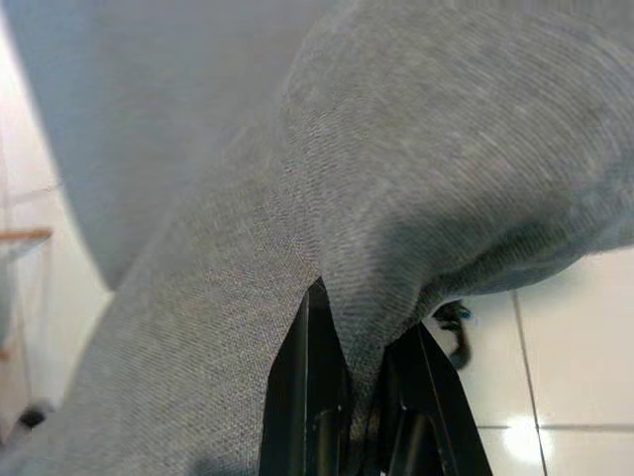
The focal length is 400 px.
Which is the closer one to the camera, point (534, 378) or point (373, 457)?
point (373, 457)

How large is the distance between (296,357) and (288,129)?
8.0cm

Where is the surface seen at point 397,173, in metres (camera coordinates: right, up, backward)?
(0.016, 0.012, -0.079)

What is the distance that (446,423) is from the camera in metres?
0.066

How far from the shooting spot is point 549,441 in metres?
0.608

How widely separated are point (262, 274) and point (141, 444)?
0.205ft

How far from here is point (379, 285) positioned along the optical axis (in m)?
0.073

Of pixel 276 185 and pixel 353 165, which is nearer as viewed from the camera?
pixel 353 165

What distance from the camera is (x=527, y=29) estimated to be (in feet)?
0.264

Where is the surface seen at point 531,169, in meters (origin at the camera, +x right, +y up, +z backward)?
(0.038, 0.012, -0.071)

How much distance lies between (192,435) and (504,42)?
12.1 centimetres

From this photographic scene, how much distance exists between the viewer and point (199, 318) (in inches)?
4.99

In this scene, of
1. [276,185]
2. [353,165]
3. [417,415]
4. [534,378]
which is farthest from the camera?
[534,378]

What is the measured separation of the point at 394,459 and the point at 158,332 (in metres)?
0.096

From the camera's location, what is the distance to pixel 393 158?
0.272ft

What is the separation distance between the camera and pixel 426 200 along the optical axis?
7.3 centimetres

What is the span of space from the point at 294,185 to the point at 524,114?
64 mm

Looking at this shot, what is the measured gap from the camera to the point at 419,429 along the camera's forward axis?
0.221ft

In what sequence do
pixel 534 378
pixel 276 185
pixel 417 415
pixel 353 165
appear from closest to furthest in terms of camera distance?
pixel 417 415, pixel 353 165, pixel 276 185, pixel 534 378

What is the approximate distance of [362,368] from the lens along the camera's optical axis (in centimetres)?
7.6

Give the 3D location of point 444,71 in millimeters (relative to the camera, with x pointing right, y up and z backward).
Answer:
(28, 35, -87)

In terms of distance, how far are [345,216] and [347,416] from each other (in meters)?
0.037

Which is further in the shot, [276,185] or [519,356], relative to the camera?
[519,356]
